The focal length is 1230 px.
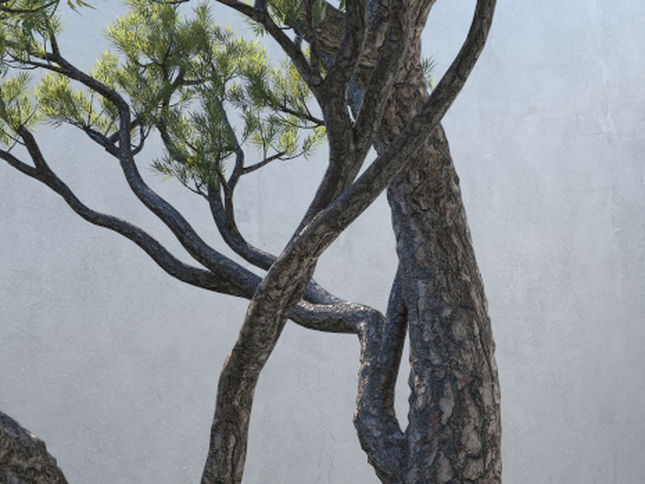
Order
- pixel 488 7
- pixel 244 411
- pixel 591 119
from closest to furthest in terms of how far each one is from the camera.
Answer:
1. pixel 488 7
2. pixel 244 411
3. pixel 591 119

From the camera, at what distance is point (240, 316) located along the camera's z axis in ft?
15.9

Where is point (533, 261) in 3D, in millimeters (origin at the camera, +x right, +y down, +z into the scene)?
(941, 85, 5430)

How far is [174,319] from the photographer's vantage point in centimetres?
473

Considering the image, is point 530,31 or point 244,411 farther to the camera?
point 530,31

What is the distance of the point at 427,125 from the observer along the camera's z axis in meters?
1.33

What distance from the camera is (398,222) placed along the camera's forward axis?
6.39ft

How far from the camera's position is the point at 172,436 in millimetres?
4671

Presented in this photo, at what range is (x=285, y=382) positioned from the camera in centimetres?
488

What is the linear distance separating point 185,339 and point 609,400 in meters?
2.03

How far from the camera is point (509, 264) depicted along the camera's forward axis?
538 centimetres

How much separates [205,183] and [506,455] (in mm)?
3183

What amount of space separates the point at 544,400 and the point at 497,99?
1354 millimetres

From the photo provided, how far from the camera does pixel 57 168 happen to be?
462 centimetres

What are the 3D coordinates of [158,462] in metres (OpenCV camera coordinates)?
(-0.61, 0.83, 4.64)

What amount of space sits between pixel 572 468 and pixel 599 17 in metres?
2.10

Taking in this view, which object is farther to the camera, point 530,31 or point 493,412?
point 530,31

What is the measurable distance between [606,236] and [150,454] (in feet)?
7.69

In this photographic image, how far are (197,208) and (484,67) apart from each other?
149 cm

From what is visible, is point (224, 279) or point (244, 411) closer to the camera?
point (244, 411)

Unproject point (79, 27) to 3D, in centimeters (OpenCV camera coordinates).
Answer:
(-89, -79, 471)

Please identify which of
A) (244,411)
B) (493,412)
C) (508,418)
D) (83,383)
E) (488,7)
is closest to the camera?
(488,7)

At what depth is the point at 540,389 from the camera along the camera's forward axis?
5.37m
